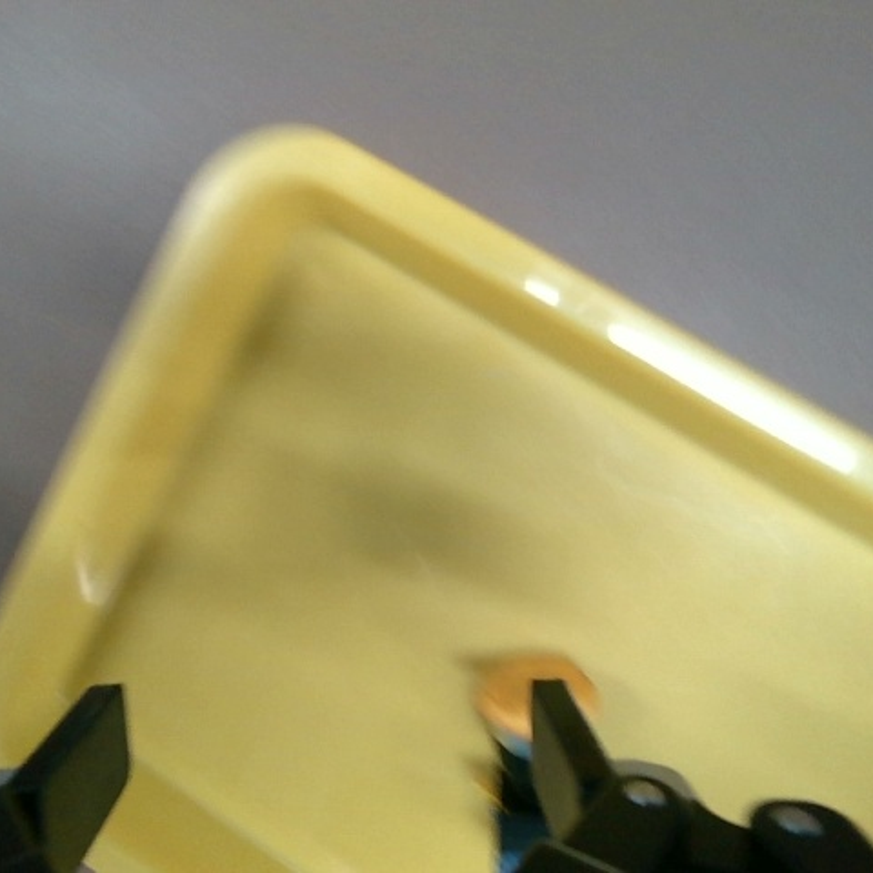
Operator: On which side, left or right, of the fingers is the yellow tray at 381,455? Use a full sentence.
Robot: The yellow tray at 381,455 lies to the gripper's right.
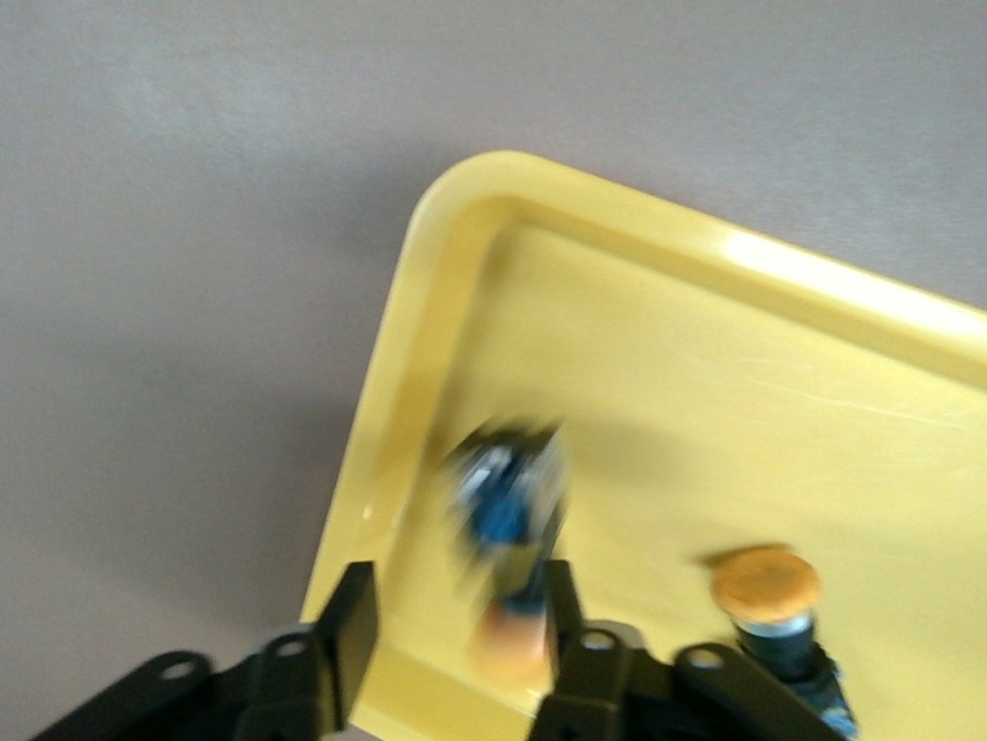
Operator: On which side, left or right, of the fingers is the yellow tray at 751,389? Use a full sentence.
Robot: The yellow tray at 751,389 lies to the gripper's right.
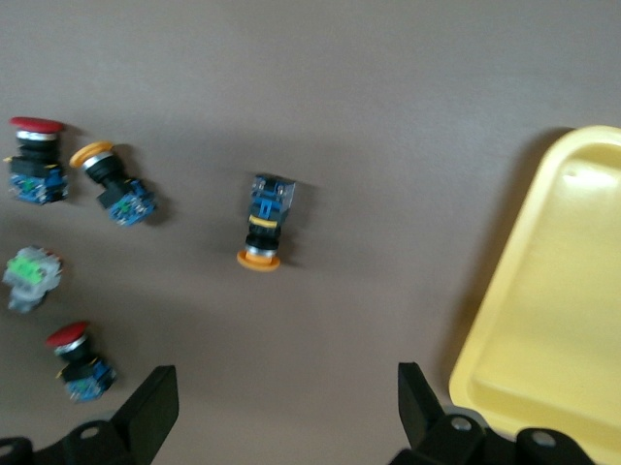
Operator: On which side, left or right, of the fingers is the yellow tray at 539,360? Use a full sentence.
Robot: The yellow tray at 539,360 lies to the gripper's right.
